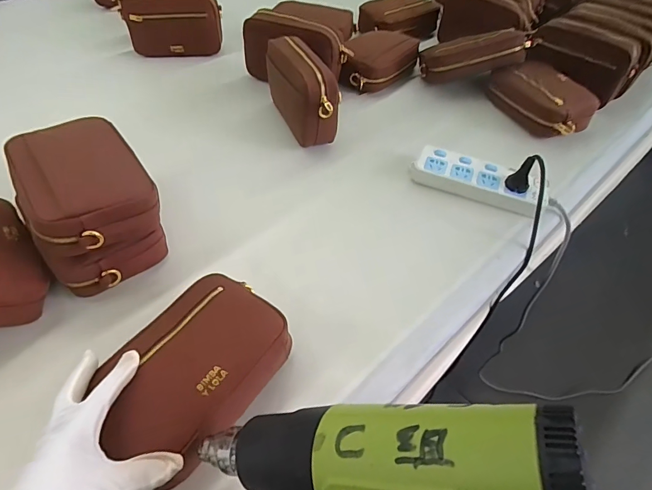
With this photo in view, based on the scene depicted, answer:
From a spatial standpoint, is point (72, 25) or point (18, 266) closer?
point (18, 266)

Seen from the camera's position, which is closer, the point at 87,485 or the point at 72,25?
the point at 87,485

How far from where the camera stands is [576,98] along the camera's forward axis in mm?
712

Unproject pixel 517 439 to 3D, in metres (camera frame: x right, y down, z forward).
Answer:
(0.098, 0.099, 0.211)

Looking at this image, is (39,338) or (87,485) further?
(39,338)

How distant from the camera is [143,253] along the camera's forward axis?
1.651 ft

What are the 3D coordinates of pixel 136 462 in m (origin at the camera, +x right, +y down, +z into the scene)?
(-0.151, 0.173, 0.327)

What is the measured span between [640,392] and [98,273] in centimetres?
151.1

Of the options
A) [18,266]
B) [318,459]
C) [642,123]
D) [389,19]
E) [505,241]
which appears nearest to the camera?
[318,459]

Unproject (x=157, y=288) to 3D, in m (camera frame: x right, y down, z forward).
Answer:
(-0.215, 0.055, 0.526)

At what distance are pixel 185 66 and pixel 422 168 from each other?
55.1 centimetres

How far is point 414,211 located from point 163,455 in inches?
17.26

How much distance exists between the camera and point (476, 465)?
0.213m

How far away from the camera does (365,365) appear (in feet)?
1.490

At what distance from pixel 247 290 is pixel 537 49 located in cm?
72.1

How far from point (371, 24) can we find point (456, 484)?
93.1cm

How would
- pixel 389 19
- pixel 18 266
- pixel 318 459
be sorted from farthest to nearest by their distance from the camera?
pixel 389 19 > pixel 18 266 > pixel 318 459

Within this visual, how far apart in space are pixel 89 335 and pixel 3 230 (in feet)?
0.522

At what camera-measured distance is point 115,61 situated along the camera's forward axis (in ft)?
2.740

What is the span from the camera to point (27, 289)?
456 mm

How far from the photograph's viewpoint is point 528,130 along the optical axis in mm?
742

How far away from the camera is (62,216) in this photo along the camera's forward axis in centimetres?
41.1

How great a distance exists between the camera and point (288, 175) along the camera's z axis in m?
0.657
